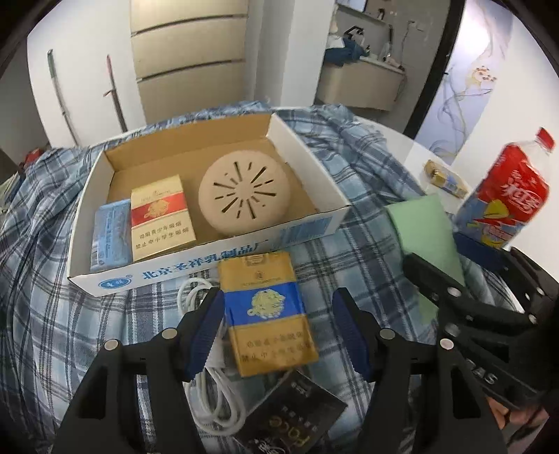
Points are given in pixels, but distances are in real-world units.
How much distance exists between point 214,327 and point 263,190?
125 millimetres

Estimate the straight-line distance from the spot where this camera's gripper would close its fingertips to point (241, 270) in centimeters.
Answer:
3.3

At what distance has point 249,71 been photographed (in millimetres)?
1214

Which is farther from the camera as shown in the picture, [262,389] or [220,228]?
[220,228]

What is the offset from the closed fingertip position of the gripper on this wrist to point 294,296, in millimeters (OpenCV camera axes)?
(10, 6, 11)

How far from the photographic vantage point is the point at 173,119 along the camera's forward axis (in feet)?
0.981

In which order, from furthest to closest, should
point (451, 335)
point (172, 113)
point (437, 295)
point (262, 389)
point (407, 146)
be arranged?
point (172, 113) > point (407, 146) > point (262, 389) > point (437, 295) > point (451, 335)

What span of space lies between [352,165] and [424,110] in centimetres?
181.9

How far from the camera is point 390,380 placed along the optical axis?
46 mm

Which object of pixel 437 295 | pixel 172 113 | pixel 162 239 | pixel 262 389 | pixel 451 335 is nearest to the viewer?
pixel 451 335

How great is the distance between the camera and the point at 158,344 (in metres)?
0.062

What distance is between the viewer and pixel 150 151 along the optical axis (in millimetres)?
225

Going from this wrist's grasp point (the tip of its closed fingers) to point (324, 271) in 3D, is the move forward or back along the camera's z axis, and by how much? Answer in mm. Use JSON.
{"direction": "forward", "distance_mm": 50}

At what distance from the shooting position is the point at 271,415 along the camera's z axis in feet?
0.309

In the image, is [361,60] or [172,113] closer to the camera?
[172,113]

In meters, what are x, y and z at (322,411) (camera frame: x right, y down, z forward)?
(0.026, 0.108, 0.097)

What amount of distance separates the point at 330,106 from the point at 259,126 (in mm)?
214

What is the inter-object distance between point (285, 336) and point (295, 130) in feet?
0.930

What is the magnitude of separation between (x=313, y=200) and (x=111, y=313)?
0.717ft

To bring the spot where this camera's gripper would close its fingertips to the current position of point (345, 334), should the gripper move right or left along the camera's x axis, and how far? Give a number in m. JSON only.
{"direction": "right", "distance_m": 0.028}

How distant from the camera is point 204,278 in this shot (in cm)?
16.3

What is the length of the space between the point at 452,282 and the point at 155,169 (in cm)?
30.7

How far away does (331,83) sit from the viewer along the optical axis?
3.640ft

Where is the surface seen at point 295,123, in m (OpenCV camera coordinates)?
(0.024, -0.173, 0.301)

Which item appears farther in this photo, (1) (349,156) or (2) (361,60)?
(2) (361,60)

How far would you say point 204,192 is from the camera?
0.173 metres

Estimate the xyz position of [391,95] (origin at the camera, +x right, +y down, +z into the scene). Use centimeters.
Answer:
(89.5, -112.3, 127.5)
